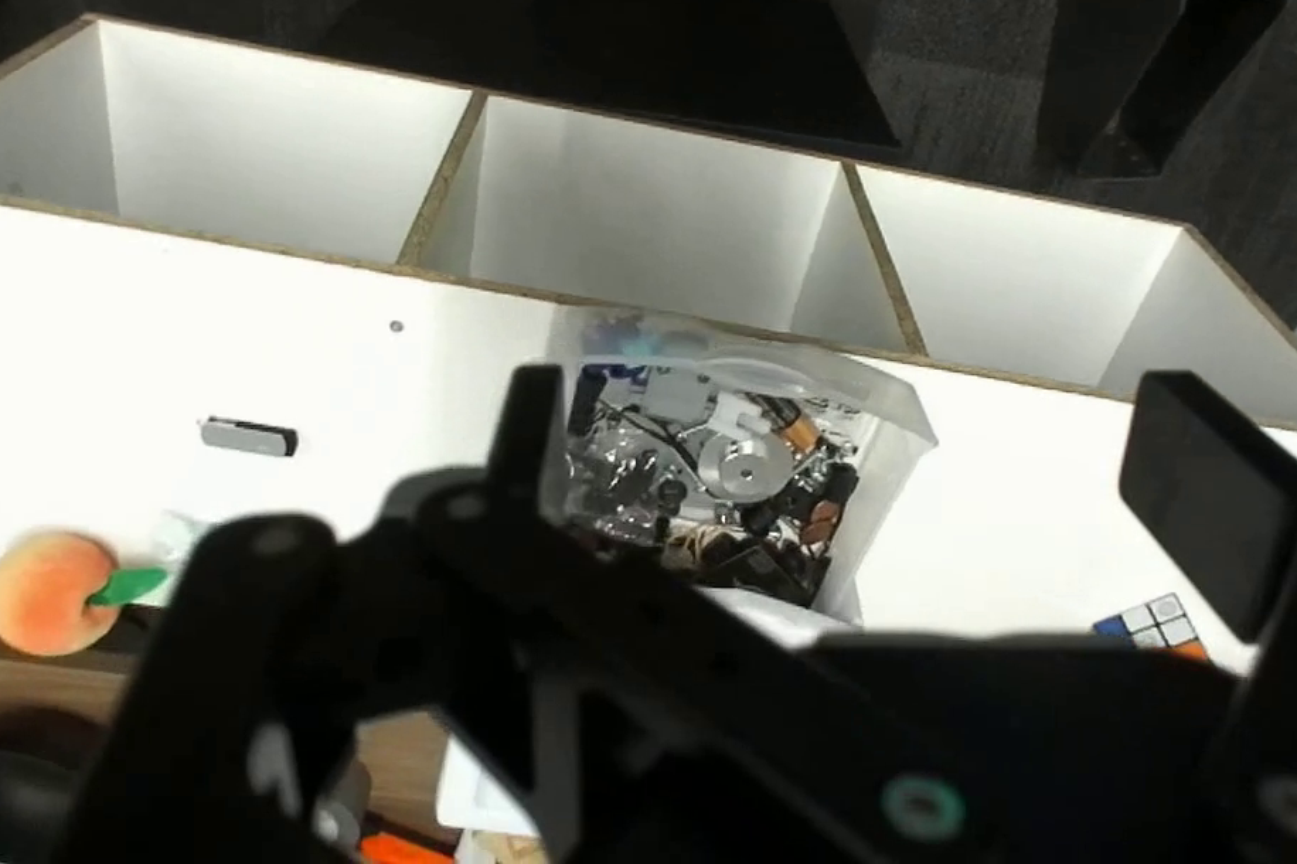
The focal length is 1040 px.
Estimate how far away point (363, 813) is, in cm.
95.2
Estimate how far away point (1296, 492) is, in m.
0.124
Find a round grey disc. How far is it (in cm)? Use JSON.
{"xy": [744, 465], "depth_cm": 47.5}
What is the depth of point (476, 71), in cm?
87.9
